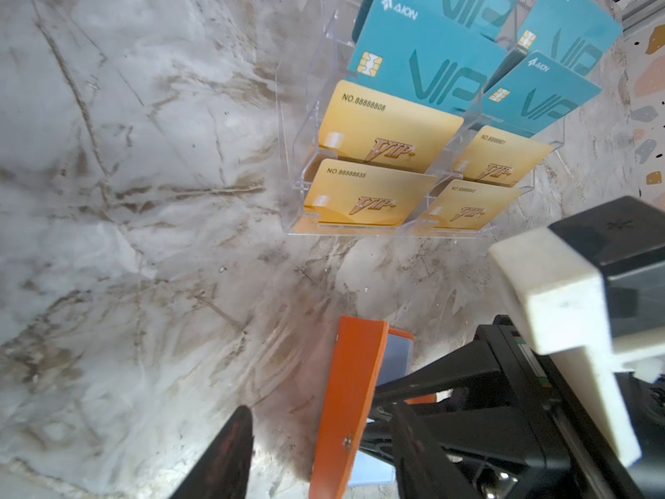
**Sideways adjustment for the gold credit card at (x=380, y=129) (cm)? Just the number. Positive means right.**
3.4

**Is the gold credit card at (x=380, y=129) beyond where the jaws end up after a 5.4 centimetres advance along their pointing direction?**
yes

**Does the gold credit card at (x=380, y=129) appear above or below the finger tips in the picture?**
above

